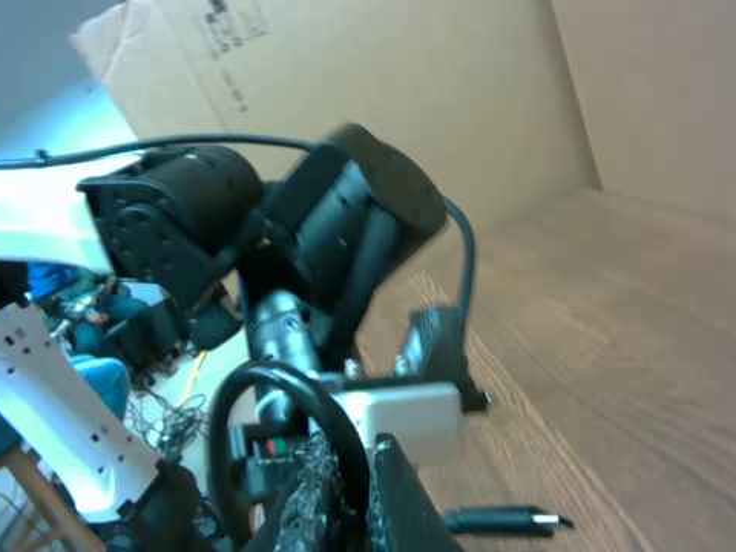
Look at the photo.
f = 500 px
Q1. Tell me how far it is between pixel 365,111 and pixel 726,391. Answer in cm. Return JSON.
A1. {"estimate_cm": 74.1}

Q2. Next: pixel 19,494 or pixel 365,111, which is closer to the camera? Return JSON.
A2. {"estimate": "pixel 365,111"}

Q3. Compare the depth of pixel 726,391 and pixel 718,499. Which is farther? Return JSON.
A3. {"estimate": "pixel 726,391"}

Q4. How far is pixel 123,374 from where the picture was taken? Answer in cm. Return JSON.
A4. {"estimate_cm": 178.5}

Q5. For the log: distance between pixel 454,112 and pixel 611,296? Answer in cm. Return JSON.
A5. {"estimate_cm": 49.5}

